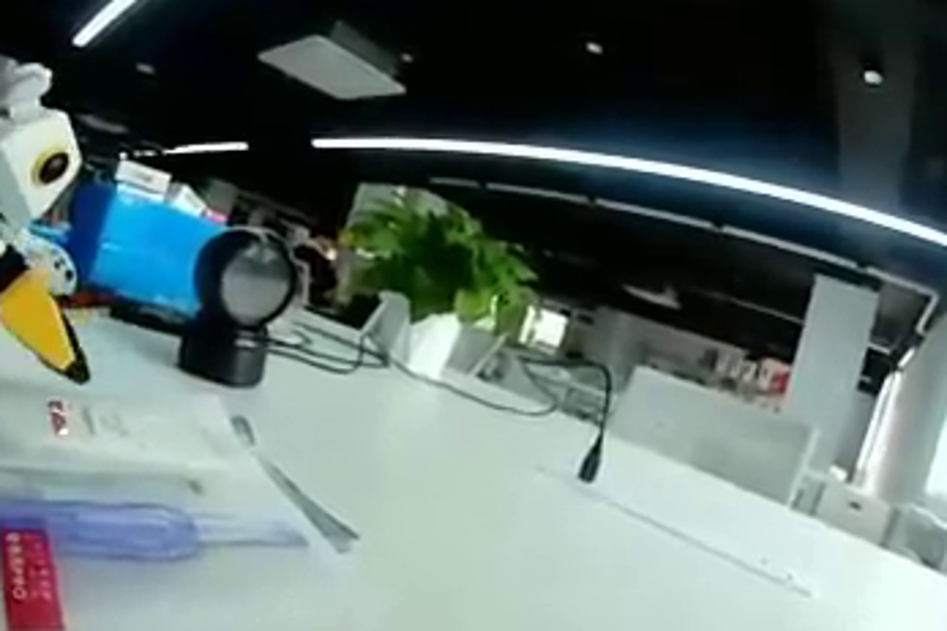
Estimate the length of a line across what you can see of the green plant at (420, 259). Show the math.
True span ≈ 32.2 cm
Opposite edges: (356, 250), (534, 277)
Span in pixels = √((534 − 356)² + (277 − 250)²) = 180 px
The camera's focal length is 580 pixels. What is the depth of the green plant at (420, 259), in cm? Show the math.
Depth = focal length × true span ÷ span in pixels = 580 × 32.2 ÷ 180 = 103.8 cm
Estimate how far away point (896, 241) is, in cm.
335.2
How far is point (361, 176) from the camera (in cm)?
543.8
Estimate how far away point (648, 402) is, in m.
1.172
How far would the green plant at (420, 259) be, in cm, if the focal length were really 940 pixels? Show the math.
Depth = focal length × true span ÷ span in pixels = 940 × 32.2 ÷ 180 = 168.2 cm
